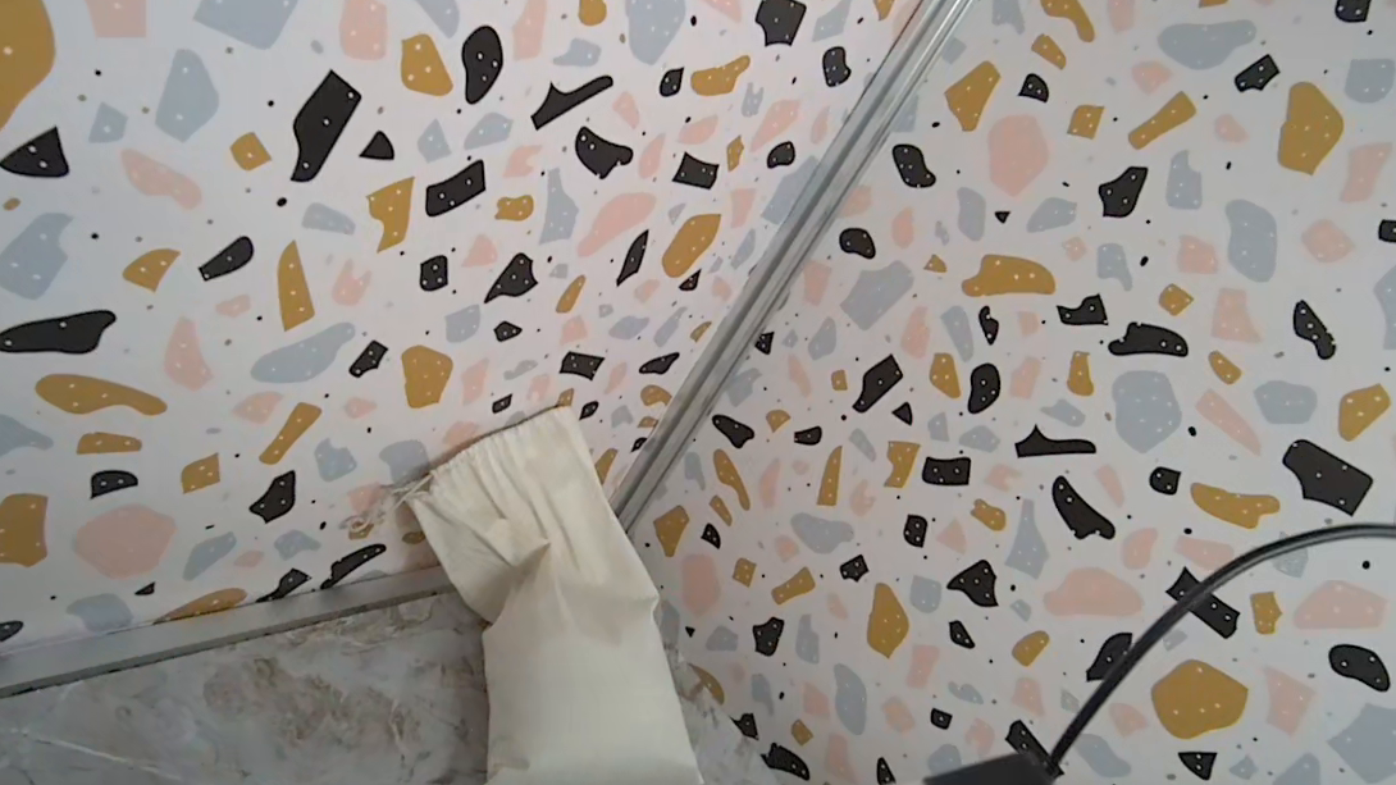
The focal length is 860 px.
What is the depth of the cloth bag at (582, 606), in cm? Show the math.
Actual size ≈ 13.7 cm
Edges: (484, 632), (656, 588)
Apparent size = √((656 − 484)² + (632 − 588)²) = 178 px
Depth = focal length × actual size ÷ apparent size = 860 × 13.7 ÷ 178 = 66.2 cm
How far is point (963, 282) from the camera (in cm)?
76.6
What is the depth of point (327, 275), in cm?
50.7
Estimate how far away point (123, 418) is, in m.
0.470
